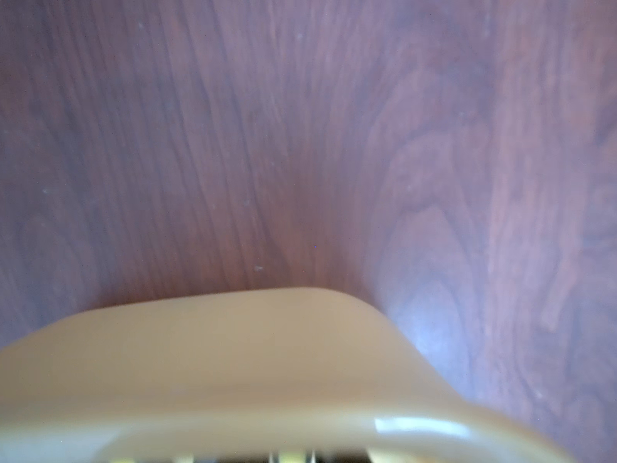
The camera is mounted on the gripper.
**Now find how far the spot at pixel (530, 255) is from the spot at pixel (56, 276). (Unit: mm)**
Roughly 174 millimetres

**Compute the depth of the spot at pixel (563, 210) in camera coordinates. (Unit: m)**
Roughly 0.10 metres

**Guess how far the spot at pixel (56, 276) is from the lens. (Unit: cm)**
Roughly 9 centimetres

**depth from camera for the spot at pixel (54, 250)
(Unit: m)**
Roughly 0.09 metres

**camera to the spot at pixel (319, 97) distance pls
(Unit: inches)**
Roughly 3 inches

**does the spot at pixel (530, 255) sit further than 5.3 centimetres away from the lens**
Yes

